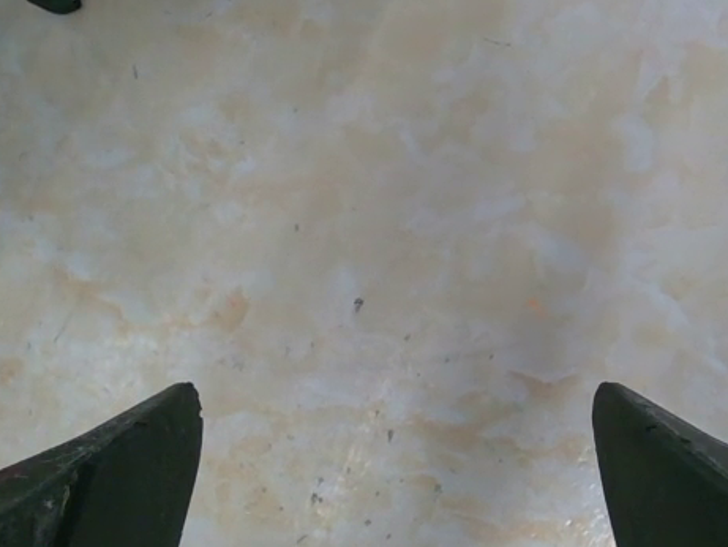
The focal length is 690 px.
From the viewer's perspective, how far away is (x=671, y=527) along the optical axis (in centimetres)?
9.8

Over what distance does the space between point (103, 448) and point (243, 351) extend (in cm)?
20.3

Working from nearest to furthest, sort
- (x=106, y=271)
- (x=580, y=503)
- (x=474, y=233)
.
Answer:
(x=580, y=503) → (x=474, y=233) → (x=106, y=271)

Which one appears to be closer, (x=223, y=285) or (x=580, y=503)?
(x=580, y=503)

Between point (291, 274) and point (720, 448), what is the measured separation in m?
0.225

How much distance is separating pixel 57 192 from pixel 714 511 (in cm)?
32.4

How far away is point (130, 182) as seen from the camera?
12.94 inches

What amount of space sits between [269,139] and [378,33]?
6.8cm

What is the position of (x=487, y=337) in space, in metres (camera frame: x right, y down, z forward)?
(0.051, 0.027, 0.280)

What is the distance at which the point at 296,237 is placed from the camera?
30.6 centimetres

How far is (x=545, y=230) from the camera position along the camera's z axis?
0.282 m

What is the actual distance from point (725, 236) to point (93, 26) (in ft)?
1.007

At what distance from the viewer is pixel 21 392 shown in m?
0.324

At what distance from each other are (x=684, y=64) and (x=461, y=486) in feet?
0.652

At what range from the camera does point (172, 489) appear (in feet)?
0.411

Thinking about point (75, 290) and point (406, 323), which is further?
point (75, 290)

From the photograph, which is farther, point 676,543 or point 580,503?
point 580,503

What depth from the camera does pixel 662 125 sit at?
278 millimetres

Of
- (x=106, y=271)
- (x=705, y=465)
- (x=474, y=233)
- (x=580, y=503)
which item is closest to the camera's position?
(x=705, y=465)

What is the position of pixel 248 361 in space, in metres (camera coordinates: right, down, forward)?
(-0.050, 0.039, 0.302)

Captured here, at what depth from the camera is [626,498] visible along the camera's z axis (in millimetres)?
120

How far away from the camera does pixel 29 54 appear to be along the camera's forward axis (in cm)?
35.3

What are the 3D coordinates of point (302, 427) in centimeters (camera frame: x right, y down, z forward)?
(-2.6, 6.6, 29.2)
